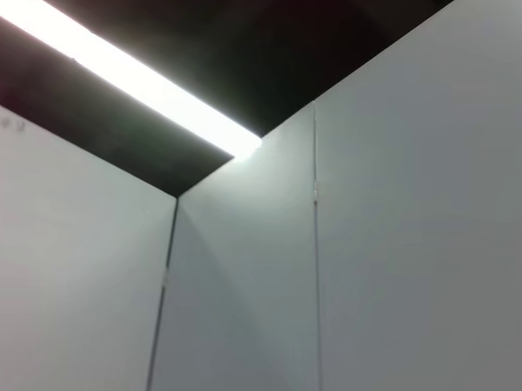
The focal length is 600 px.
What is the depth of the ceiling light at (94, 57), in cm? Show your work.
Physical size ≈ 6.0 cm
Edges: (88, 68), (105, 41)
Apparent size = √((105 − 88)² + (68 − 41)²) = 32 px
Distance = focal length × physical size ÷ apparent size = 600 × 6.0 ÷ 32 = 112.5 cm
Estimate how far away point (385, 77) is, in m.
0.920
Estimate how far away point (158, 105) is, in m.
1.197
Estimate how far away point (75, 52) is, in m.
1.124
